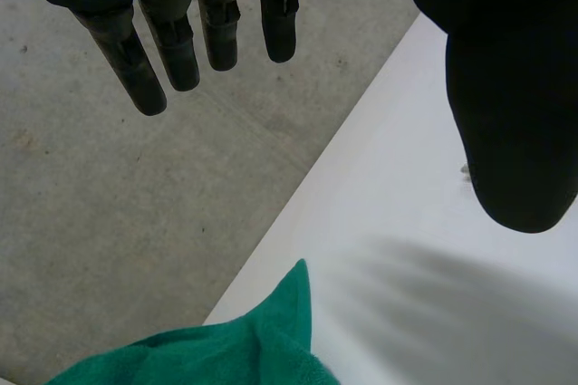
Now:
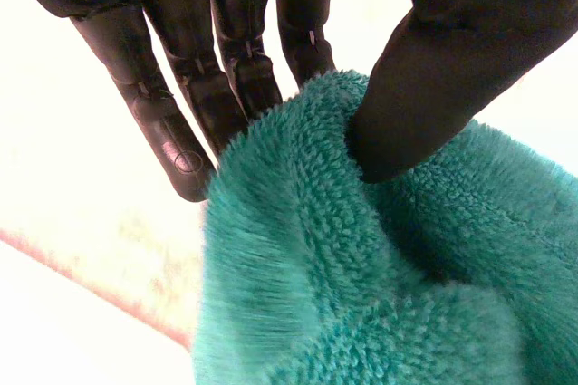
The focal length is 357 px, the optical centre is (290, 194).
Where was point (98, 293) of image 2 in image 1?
out of view
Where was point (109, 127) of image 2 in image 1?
out of view
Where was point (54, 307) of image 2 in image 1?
out of view
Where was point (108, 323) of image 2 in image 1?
out of view
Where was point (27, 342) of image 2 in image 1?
out of view
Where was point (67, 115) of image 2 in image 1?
out of view
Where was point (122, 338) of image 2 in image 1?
out of view
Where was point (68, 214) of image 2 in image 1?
out of view
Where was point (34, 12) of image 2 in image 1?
out of view
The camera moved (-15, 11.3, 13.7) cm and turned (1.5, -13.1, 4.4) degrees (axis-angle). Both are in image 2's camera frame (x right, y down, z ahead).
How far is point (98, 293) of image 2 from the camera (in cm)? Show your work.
Match in image 1: out of view, so can't triangulate
Depth ≈ 48.3 cm
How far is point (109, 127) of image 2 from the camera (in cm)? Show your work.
Match in image 1: out of view, so can't triangulate
Depth ≈ 48.1 cm
